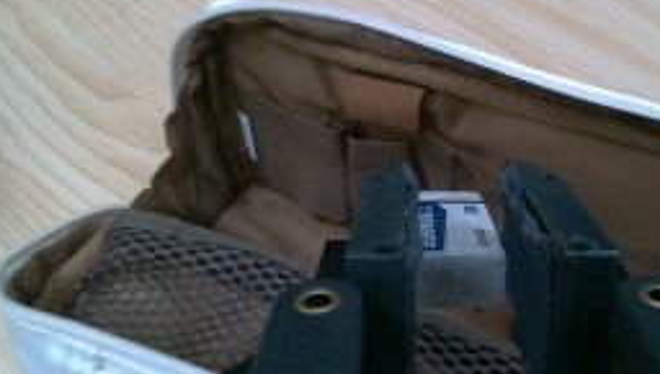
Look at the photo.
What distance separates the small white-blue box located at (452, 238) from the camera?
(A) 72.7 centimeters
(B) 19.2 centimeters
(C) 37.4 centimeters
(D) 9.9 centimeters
(D)
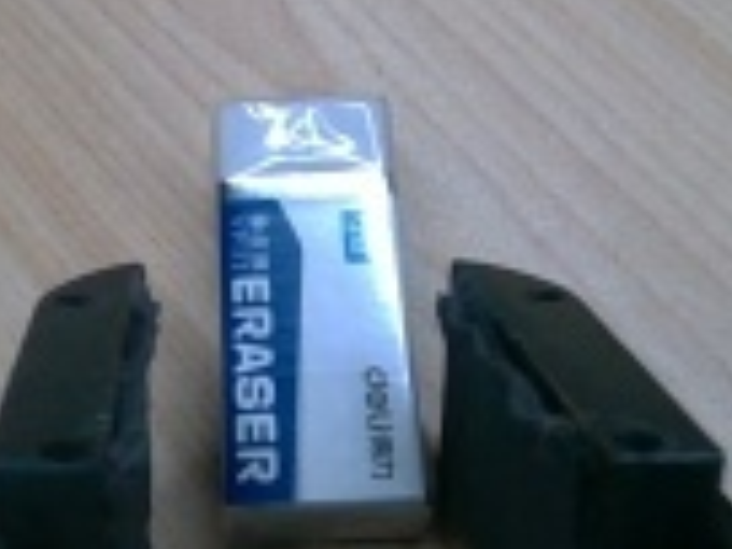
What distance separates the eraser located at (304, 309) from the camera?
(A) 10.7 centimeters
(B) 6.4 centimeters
(A)
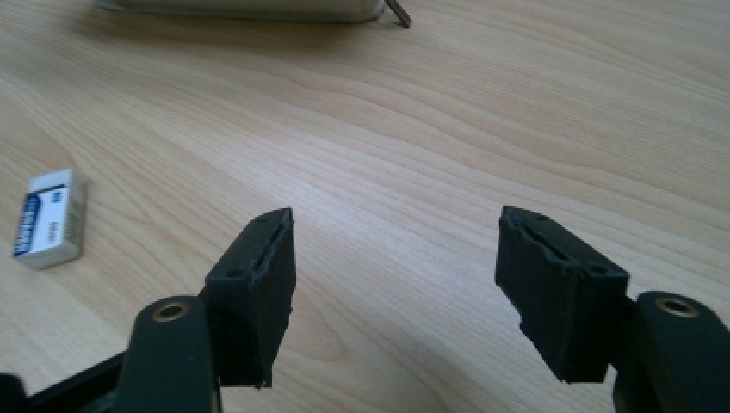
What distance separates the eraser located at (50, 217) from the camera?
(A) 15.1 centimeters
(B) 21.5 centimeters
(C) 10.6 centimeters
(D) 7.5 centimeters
(A)
